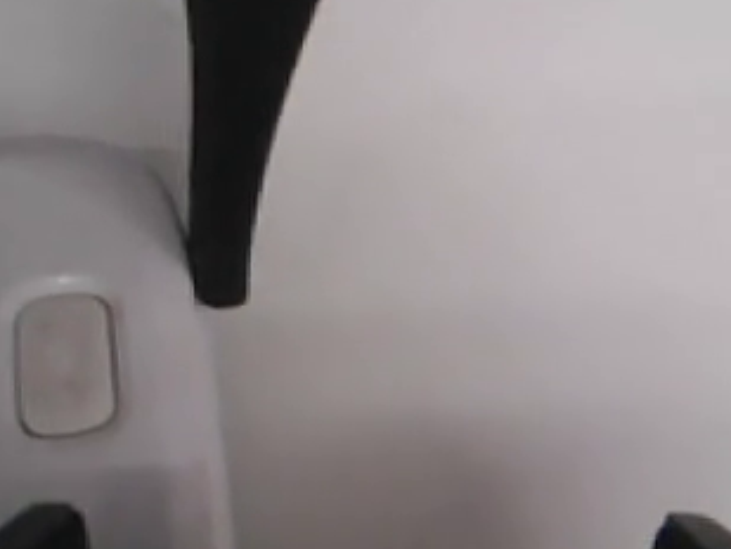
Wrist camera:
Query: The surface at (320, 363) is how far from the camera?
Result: Close to 15.9 cm.
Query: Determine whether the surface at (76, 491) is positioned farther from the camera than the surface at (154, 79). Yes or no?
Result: No.
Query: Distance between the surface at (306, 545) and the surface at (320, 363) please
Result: It's about 2.5 cm.
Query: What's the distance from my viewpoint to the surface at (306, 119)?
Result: I'd estimate 17.3 cm.
